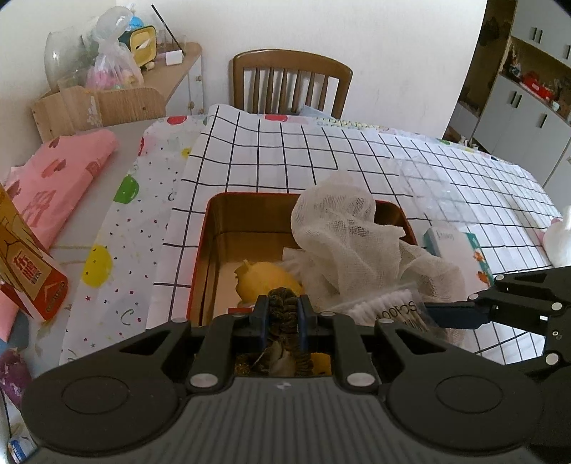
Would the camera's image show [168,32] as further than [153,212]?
Yes

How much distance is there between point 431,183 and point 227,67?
2.986ft

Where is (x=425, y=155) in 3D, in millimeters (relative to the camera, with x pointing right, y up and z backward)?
(272, 156, -442)

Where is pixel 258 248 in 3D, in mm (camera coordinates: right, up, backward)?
(-25, -11, -268)

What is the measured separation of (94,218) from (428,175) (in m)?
0.50

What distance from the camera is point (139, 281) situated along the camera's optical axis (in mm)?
230

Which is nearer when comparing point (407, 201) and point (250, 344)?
point (250, 344)

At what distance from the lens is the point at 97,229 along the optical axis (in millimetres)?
261

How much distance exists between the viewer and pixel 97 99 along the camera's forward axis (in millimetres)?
373

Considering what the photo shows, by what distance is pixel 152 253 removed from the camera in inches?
9.92

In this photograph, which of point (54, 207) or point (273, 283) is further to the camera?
point (54, 207)

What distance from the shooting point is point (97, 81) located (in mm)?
383

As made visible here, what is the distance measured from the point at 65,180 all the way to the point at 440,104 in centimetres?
151.8

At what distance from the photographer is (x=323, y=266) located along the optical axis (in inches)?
7.49

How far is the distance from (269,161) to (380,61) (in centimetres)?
97.2

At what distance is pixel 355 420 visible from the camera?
4.5cm

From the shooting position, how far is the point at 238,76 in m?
0.88

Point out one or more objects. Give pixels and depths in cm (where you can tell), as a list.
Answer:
- small white tissue pack (456, 250): 26.6 cm
- pink folded cloth (53, 171)
- wooden chair (291, 60): 83.4 cm
- white toy (560, 239)
- red tin box (202, 250): 19.4 cm
- yellow soft toy (268, 276): 19.4 cm
